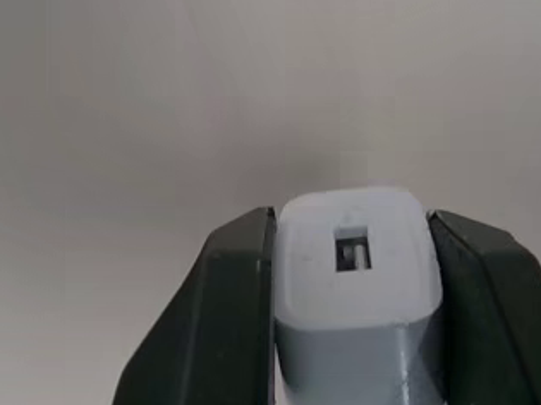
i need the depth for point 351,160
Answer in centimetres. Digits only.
14.3
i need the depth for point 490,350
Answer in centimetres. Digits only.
7.1
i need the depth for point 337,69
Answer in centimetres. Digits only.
13.9
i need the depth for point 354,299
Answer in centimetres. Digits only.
8.4
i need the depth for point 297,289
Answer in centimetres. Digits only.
8.6
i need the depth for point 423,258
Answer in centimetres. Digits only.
8.8
